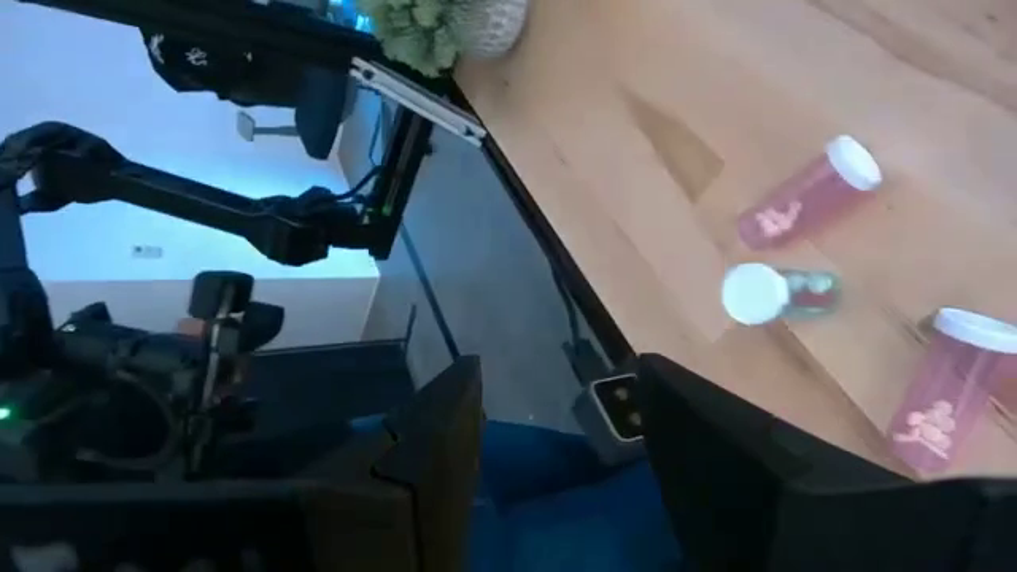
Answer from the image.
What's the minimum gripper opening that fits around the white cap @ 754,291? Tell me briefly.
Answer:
About 2.7cm across.
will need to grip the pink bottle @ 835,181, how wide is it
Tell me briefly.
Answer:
Close to 2.7cm.
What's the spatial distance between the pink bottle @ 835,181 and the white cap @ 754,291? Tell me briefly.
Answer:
They're about 7.7cm apart.
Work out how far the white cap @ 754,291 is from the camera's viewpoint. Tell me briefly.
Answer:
Depth: 21.9cm.
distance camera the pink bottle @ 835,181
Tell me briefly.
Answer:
I'd estimate 24.5cm.
